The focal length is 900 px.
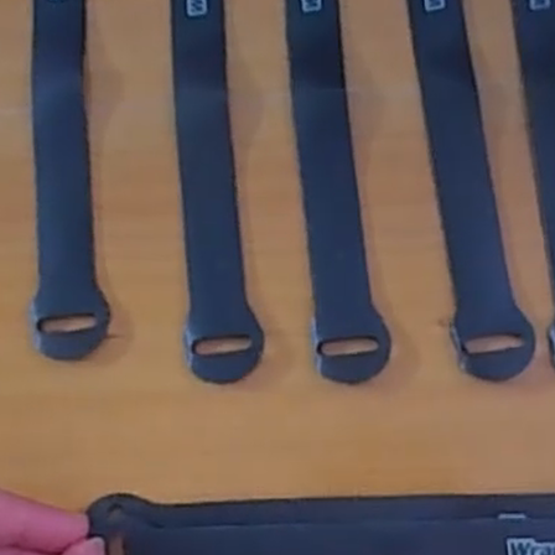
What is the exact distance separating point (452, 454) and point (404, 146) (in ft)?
0.36

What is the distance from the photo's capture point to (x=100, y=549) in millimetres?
278

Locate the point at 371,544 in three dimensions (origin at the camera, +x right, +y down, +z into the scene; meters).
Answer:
(0.030, 0.085, 0.285)

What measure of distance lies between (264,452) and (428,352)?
6.3 centimetres

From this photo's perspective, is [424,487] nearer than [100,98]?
Yes

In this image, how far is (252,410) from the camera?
0.30 m

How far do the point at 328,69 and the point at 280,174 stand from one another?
0.04 metres

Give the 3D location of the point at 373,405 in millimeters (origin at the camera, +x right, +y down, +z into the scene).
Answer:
(32, 42, 295)

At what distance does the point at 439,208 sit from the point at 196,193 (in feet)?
0.28

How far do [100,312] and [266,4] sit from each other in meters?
0.13

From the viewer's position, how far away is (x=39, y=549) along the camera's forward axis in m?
0.27

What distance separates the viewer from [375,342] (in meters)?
0.30

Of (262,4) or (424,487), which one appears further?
(262,4)

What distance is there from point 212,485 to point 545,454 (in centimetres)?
10.9

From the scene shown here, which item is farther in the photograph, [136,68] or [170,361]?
[136,68]

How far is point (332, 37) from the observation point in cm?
33.5

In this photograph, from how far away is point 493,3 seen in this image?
335 millimetres

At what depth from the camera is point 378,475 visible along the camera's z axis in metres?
0.29

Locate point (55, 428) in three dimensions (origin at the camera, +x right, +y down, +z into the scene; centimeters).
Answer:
(-7.5, 5.1, 30.4)

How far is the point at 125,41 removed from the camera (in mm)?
341

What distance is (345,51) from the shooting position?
1.092 feet
